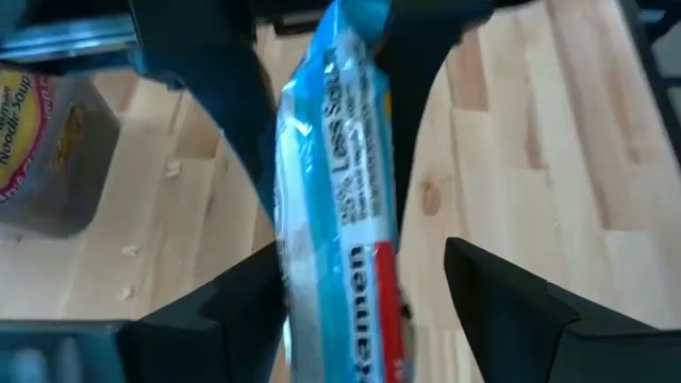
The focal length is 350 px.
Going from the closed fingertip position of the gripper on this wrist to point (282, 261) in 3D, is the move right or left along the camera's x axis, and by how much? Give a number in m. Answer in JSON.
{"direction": "left", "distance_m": 0.025}

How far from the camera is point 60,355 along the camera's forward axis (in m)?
0.035

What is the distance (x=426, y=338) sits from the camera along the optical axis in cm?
26.6

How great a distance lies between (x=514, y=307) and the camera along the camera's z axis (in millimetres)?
72

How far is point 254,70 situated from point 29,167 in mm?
221

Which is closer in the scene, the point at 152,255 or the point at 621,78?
the point at 152,255

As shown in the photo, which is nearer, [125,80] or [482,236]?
[482,236]

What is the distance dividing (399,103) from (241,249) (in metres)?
0.221

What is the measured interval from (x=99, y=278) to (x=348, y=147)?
0.281 m

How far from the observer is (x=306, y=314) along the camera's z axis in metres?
0.077

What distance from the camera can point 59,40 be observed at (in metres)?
0.094

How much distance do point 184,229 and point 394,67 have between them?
25.0cm

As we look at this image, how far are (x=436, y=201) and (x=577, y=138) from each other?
0.552ft

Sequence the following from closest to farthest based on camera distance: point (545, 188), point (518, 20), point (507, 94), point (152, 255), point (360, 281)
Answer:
point (360, 281)
point (152, 255)
point (545, 188)
point (507, 94)
point (518, 20)

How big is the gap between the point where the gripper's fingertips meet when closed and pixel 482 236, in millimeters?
222

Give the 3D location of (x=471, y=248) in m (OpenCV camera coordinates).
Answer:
(0.037, 0.015, 0.098)

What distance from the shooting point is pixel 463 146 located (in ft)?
1.097

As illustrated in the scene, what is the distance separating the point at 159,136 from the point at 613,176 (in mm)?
435

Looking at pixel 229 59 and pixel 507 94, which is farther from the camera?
pixel 507 94

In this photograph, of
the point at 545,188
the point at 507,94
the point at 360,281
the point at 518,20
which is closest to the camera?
the point at 360,281

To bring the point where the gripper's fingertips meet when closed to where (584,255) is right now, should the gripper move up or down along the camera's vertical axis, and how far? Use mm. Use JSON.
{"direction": "down", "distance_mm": 35}

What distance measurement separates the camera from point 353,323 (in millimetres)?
71

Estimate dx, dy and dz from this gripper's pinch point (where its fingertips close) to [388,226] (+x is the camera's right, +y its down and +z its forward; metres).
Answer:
(0.000, -0.012, -0.033)

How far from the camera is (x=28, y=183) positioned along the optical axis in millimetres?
217

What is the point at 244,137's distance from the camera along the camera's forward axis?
9.9cm

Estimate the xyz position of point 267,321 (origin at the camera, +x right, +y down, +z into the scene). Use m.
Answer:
(-0.017, 0.030, 0.080)

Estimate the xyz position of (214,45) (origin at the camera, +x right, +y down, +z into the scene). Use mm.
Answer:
(-32, -37, 84)
